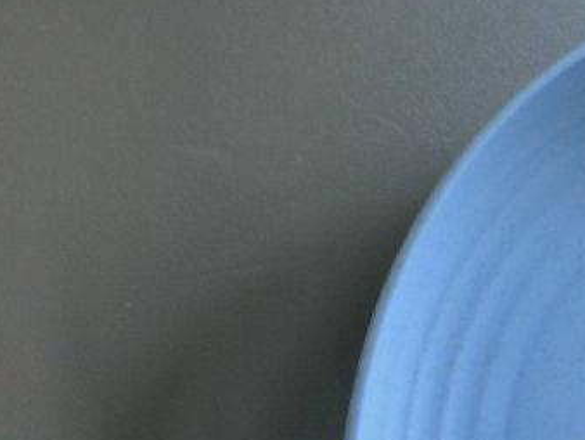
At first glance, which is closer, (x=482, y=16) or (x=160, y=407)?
(x=160, y=407)

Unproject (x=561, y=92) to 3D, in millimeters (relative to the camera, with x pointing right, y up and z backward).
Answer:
(56, 27, -172)

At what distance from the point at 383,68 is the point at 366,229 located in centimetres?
3.9

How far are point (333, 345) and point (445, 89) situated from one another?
2.62 inches

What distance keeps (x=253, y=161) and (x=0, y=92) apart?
5.8 centimetres

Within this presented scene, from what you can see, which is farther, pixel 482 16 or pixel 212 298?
pixel 482 16

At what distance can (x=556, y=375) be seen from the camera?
0.631 feet

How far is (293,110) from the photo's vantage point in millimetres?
186

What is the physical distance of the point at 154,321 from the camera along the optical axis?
17.5cm

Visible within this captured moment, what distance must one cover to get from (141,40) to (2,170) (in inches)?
1.66

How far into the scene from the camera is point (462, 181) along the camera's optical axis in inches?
6.49

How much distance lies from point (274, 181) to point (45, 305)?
57 millimetres

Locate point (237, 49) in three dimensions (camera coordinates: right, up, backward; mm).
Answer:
(-13, 40, -184)

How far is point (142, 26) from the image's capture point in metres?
0.180

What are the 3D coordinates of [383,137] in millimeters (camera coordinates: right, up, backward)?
(21, 19, -191)

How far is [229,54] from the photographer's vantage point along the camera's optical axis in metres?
0.184

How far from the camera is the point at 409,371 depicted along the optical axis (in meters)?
0.175

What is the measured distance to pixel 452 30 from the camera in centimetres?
19.7

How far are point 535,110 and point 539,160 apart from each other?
15 mm

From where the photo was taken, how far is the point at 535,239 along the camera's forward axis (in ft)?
0.620

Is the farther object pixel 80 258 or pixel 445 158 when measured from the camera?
pixel 445 158
